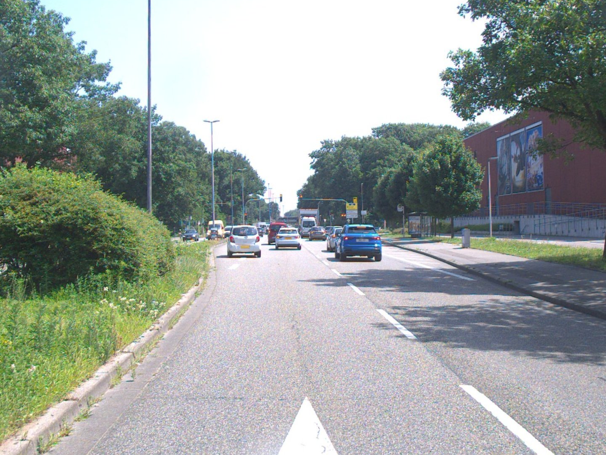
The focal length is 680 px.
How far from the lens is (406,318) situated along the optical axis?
1122 centimetres

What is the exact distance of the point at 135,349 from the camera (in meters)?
7.51

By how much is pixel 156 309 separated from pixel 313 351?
9.39 ft

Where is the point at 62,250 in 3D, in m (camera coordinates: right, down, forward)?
(-3.76, 0.35, 10.61)

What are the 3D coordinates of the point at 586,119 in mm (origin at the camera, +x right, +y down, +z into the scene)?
(8920, -3235, 21363)

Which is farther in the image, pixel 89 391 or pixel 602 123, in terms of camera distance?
pixel 602 123

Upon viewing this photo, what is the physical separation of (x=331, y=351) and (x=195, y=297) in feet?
19.8

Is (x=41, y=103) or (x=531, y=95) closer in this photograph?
(x=531, y=95)

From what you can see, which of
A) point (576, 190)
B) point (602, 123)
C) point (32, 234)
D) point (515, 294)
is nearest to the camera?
point (32, 234)

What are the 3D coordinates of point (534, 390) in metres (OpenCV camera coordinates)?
(2.18, 1.46, 6.40)

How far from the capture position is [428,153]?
6225 cm

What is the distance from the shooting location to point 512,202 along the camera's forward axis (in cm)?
7488

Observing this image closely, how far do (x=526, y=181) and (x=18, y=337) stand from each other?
6910 cm

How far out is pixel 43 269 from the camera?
443 inches

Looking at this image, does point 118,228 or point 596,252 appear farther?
point 596,252

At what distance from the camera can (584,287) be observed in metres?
15.6

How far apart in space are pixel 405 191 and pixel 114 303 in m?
61.6

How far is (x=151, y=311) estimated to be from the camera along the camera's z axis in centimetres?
969

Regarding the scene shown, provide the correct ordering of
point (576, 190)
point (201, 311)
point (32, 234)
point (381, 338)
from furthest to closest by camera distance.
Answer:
point (576, 190), point (201, 311), point (32, 234), point (381, 338)

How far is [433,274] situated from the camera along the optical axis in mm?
21650

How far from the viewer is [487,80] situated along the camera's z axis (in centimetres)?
2229

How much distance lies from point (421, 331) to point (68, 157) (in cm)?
4243

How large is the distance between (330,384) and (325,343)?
209cm
